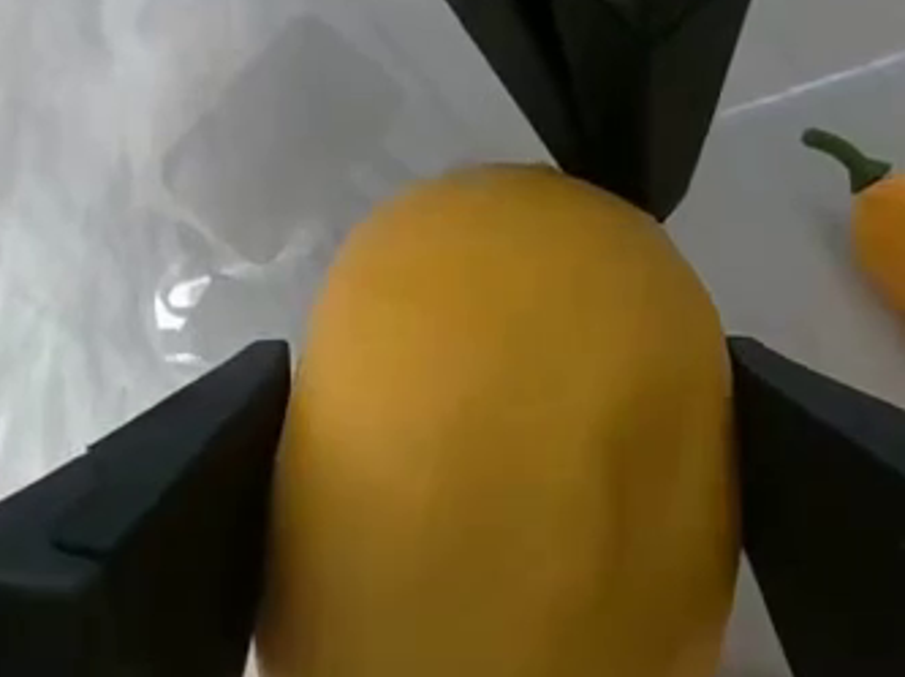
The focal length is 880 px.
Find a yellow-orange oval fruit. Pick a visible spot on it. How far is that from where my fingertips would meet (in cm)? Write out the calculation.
Where the fingertips would meet: at (504, 396), depth ≈ 11.0 cm
Yellow-orange oval fruit: at (504, 583), depth ≈ 7.4 cm
Forward = object depth − fingertip depth = 7.4 − 11.0 = -3.6 cm
Right of the fingertips ≈ -0.3 cm
Down from the fingertips ≈ 1.0 cm
Distance = √(forward² + right² + down²) = √((-3.6)² + (-0.3)² + 1.0²) = 3.7 cm
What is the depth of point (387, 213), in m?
0.101
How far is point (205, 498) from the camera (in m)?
0.077
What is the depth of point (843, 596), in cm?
8.1
